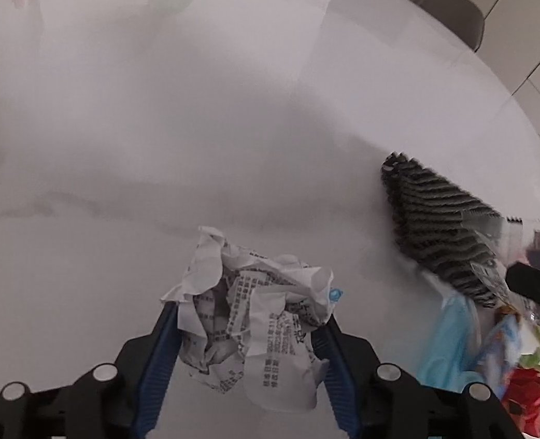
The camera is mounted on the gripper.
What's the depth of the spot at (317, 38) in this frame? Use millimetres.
329 mm
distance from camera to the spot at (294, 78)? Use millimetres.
274 mm
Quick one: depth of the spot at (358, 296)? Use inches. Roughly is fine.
7 in
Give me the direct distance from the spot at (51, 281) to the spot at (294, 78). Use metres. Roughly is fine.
0.25 m
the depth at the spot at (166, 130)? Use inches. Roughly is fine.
8 in
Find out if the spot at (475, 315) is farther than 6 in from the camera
yes
